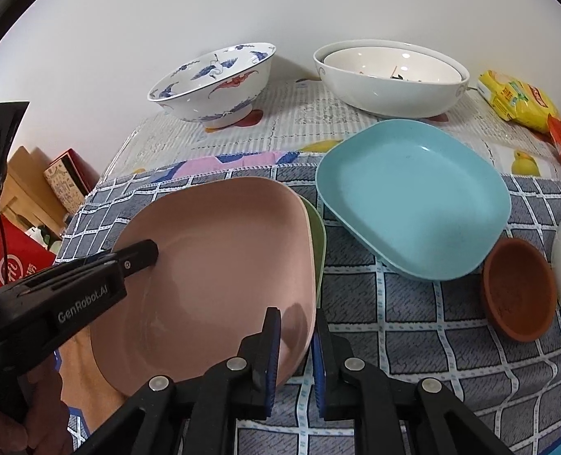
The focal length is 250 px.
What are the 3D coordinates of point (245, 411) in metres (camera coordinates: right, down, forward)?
(-0.011, 0.054, 0.059)

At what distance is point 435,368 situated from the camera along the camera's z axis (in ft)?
0.342

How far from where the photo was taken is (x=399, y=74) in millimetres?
297

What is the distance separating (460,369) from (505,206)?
0.123 meters

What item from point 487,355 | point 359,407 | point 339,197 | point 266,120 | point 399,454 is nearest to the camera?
point 399,454

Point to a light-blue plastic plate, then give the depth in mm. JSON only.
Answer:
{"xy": [409, 203], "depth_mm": 181}

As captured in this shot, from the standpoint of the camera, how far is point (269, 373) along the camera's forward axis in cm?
7.0

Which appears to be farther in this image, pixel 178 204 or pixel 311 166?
pixel 311 166

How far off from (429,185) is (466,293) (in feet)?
0.314

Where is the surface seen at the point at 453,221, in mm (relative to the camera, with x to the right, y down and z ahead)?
(135, -8, 165)

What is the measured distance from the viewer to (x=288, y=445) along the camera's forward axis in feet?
0.340

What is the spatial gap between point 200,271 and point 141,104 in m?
0.450

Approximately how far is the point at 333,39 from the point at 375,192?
11.64 inches

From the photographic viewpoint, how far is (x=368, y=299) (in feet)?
0.490

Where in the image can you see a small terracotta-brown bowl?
[515, 288]

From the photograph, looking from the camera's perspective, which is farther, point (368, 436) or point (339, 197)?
point (339, 197)

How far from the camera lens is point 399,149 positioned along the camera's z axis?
0.207m

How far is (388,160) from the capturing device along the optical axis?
0.205m

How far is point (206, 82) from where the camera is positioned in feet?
1.148
